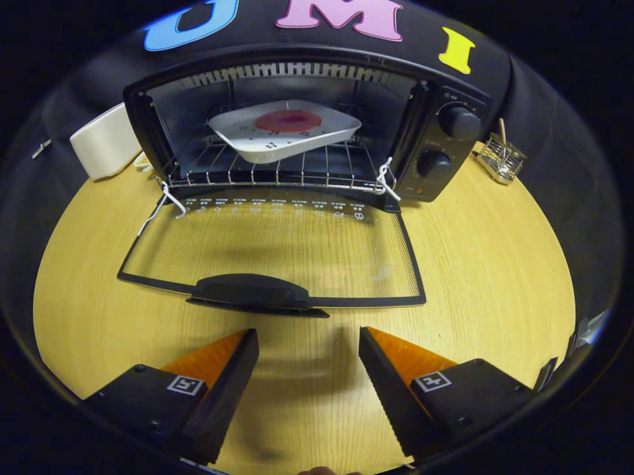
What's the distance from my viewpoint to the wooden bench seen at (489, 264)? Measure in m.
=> 0.221 m.
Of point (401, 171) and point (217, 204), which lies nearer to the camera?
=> Point (401, 171).
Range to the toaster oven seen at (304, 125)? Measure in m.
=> 0.218 m.
